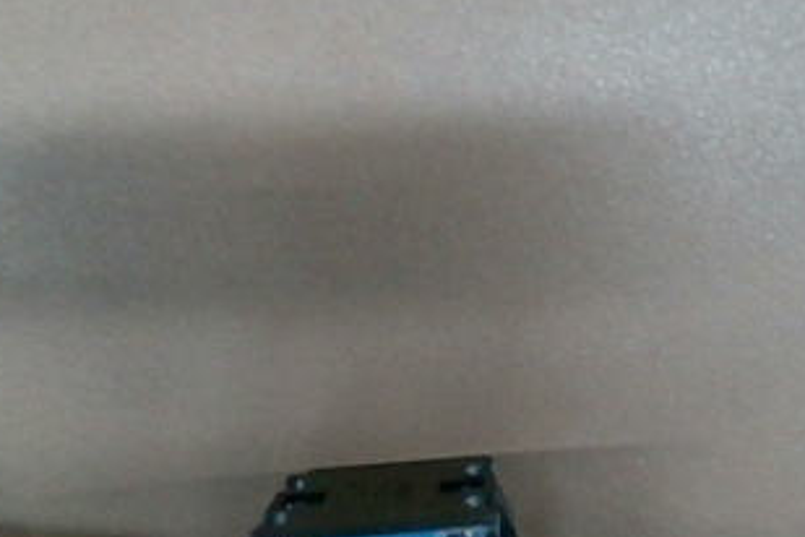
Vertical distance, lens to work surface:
6.1 inches
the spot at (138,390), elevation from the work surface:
0.0 inches
